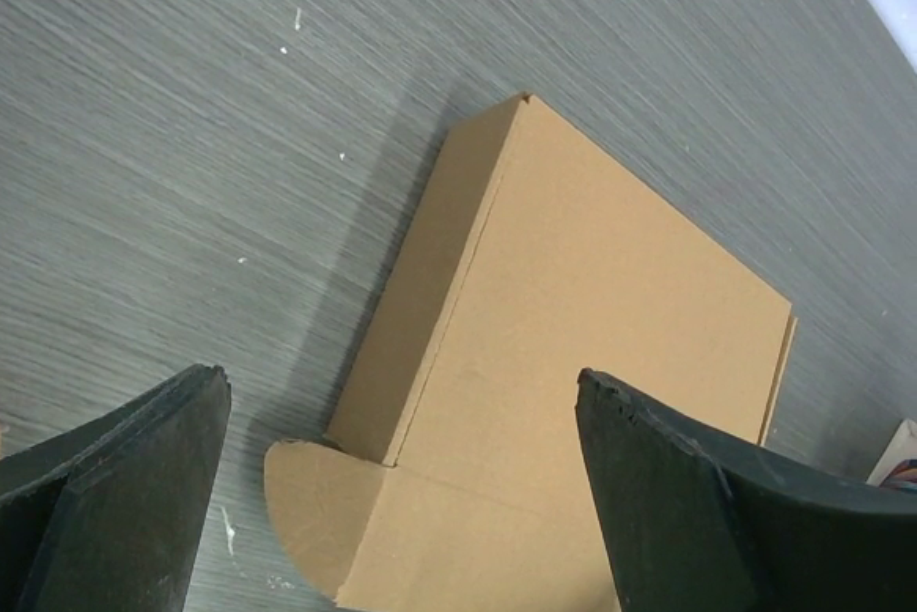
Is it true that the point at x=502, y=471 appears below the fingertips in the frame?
yes
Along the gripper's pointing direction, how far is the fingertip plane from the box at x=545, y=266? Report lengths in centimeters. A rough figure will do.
12
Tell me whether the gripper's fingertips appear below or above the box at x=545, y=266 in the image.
below
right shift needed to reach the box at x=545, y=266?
yes
